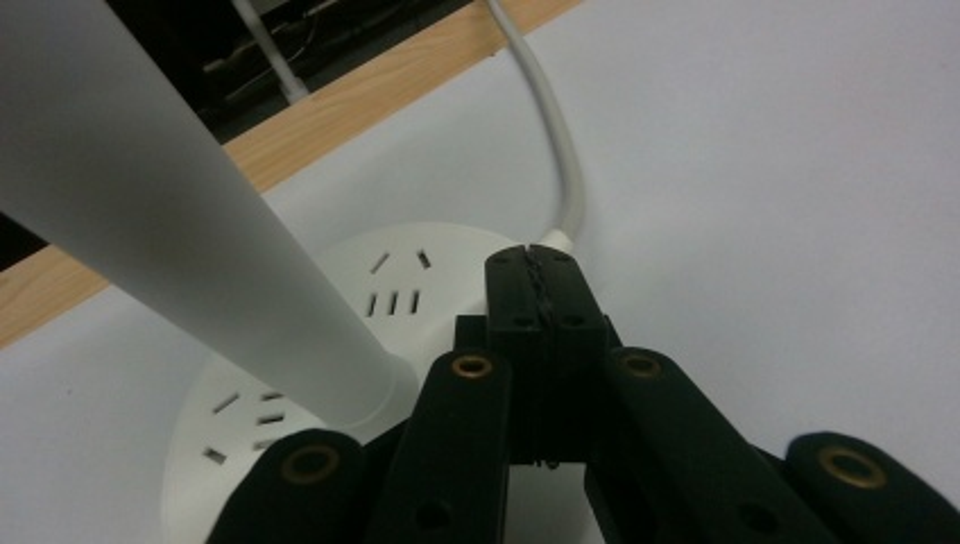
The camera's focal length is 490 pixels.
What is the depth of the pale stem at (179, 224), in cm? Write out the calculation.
Actual size ~ 2.1 cm
Endpoints: (112, 280), (241, 173)
Size in the image = sqrt((241 - 112)**2 + (280 - 173)**2) = 168 px
Distance from the camera = focal length * actual size / size in the image = 490 * 2.1 / 168 = 6.1 cm
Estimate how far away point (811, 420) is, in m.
0.12
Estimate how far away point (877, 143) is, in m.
0.16
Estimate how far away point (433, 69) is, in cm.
25.7
